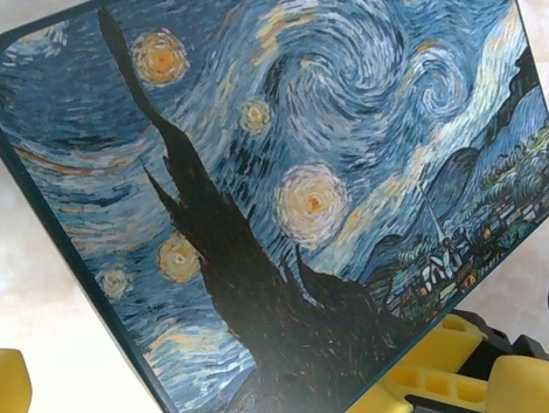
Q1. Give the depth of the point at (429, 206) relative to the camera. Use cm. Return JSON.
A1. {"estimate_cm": 15.0}

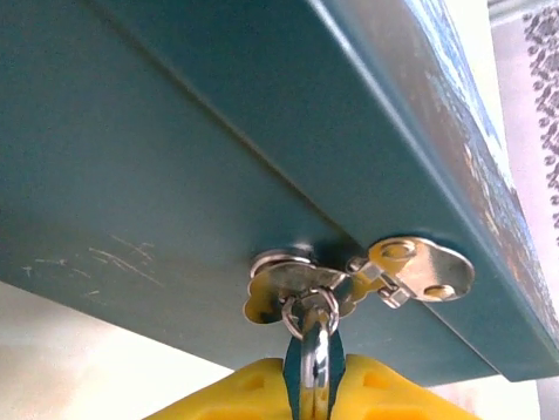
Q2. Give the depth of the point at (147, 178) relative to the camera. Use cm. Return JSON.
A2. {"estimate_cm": 6.2}

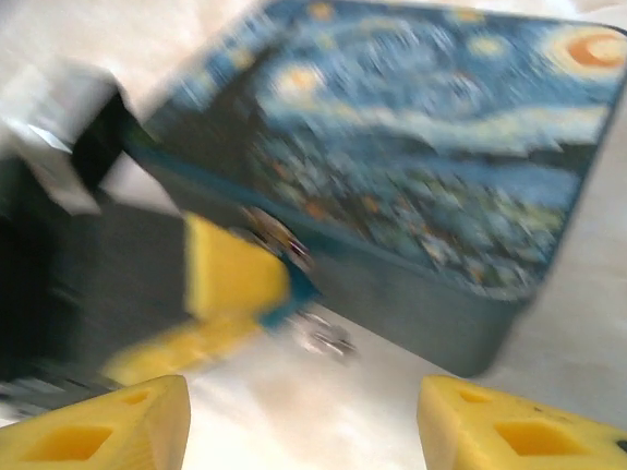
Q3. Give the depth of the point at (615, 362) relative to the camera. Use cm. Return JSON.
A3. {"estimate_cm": 18.1}

